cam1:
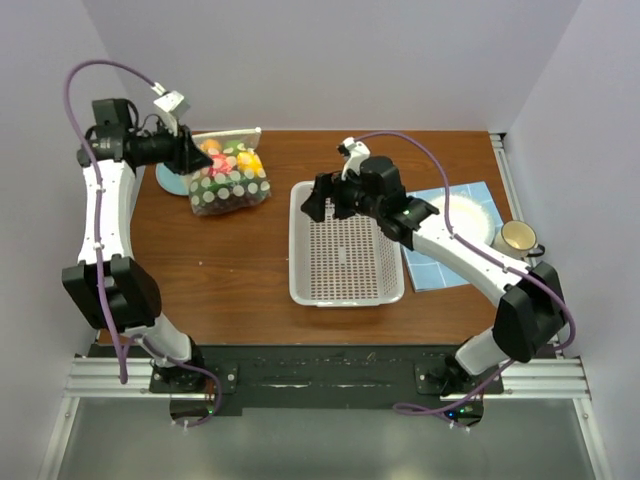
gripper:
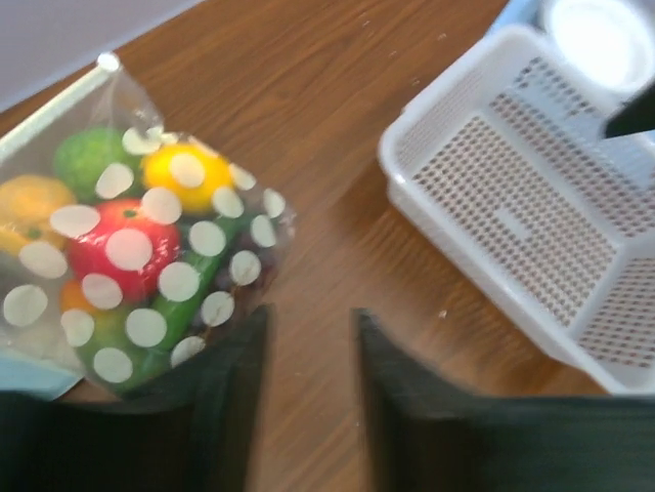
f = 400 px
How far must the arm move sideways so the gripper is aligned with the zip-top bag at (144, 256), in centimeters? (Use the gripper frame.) 12.9 cm left
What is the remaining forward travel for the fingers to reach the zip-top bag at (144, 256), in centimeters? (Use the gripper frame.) 10.7 cm
